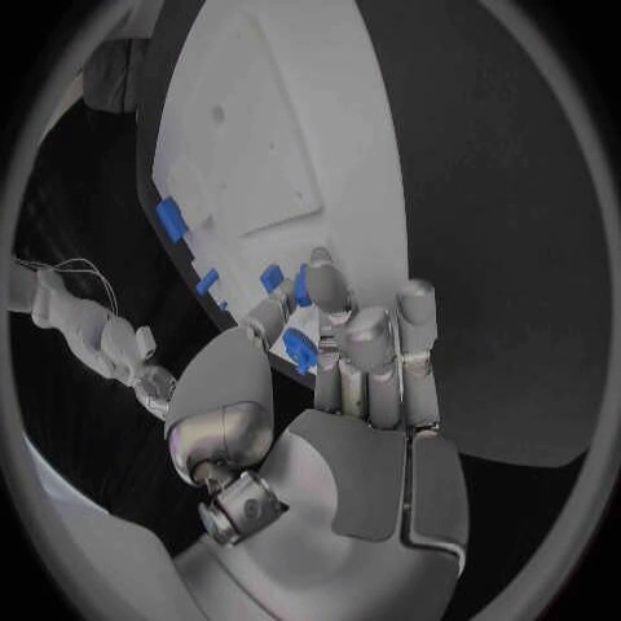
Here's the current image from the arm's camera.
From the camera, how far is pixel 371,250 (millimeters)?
107 millimeters
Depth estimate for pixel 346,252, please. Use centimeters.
11.9 centimeters
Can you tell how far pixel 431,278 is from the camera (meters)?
0.097 meters
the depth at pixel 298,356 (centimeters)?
23.5 centimeters
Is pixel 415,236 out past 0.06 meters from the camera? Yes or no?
Yes
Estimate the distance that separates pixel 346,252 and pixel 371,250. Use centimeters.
1.9 centimeters
